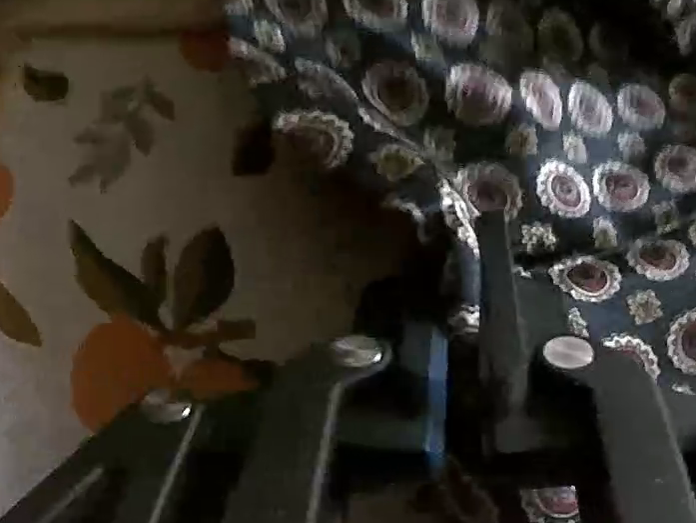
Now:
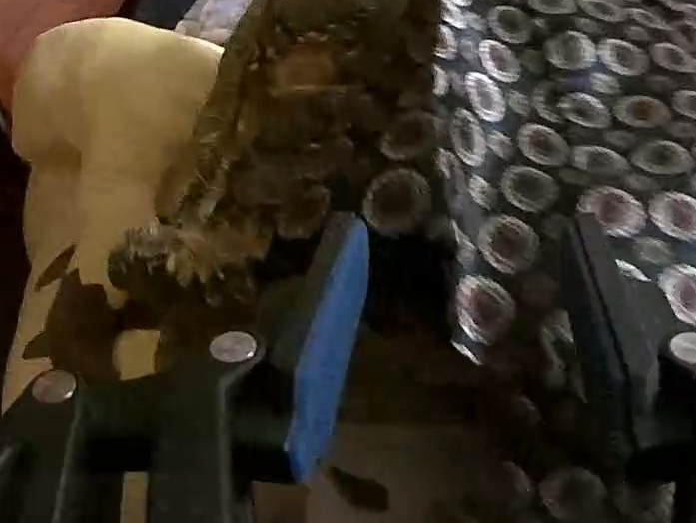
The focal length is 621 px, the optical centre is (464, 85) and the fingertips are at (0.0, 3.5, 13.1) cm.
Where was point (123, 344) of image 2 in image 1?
out of view
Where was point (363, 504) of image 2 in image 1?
[44, 96]
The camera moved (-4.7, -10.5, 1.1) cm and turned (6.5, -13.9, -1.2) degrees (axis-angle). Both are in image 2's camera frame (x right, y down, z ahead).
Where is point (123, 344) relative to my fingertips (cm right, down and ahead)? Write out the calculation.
Same point in image 1: out of view, so can't triangulate
Depth by eye ≈ 25.7 cm
Right of the camera ≈ -17.1 cm
Down from the camera ≈ 13.0 cm
Offset = (right, down, depth) − fingertips = (-17.1, 13.0, 25.7) − (0.0, 3.5, 13.1) = (-17.1, 9.5, 12.6) cm
If I closed now, would that point be between the fingertips? no
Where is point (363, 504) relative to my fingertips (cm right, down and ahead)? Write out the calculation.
Same point in image 1: (44, 96)
Lens distortion: too large to triangulate
Depth by eye ≈ 15.1 cm
Right of the camera ≈ -3.0 cm
Down from the camera ≈ 12.4 cm
Offset = (right, down, depth) − fingertips = (-3.0, 12.4, 15.1) − (0.0, 3.5, 13.1) = (-3.0, 8.9, 2.0) cm
If I closed now, would that point be between the fingertips? no
